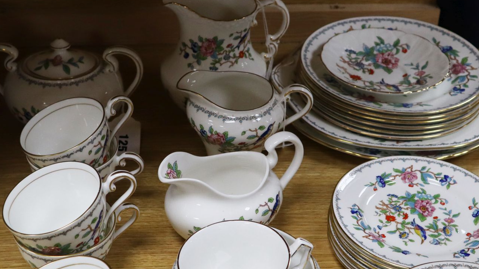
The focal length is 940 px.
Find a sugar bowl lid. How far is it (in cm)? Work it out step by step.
Position in the image: (59, 62)
Edge pixels: (22, 65), (98, 60)
Apparent size = √((98 - 22)² + (65 - 60)²) = 76 px
Physical size ≈ 7.7 cm
Distance = focal length × physical size / apparent size = 940 × 7.7 / 76 = 95.2 cm
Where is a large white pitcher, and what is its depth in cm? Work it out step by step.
Position in the image: (217, 33)
Edge pixels: (162, 62), (285, 5)
Apparent size = √((285 - 162)² + (62 - 5)²) = 136 px
Physical size ≈ 13.9 cm
Distance = focal length × physical size / apparent size = 940 × 13.9 / 136 = 96.1 cm
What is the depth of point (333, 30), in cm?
106.3
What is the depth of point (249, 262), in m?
0.805
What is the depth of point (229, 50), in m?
0.957
